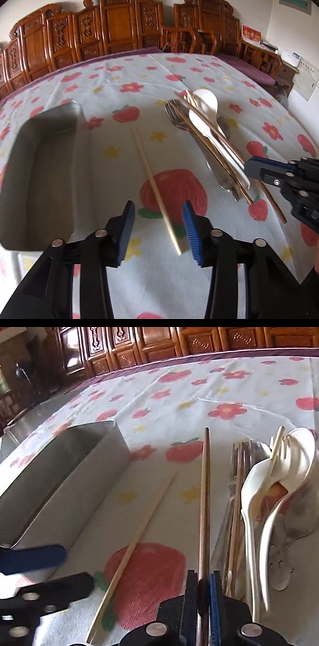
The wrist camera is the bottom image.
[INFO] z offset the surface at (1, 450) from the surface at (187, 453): 409 mm
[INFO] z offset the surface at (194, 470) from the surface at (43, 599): 151 mm
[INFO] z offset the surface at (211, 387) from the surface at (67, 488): 202 mm
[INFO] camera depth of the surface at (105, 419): 502 mm
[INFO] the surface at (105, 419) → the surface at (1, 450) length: 454 mm
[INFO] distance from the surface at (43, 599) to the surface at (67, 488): 138 mm
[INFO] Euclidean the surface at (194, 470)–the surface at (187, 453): 37 mm
